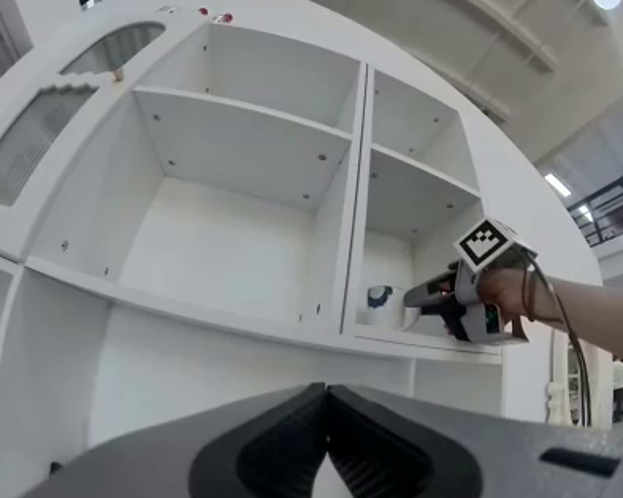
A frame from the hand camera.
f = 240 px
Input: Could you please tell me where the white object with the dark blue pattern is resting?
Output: On a shelf of the white cabinet
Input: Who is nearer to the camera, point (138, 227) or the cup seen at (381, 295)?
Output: The cup seen at (381, 295)
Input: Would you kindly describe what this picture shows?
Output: A wide-angle view of a mostly empty white shelving unit, with a person's hand on the right holding a gripper device with a black-and-white marker near a white item with a blue design, and dark gripper jaws at the bottom edge.
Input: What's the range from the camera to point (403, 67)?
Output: About 112.3 cm
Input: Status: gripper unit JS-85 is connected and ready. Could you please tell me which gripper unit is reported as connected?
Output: JS-85
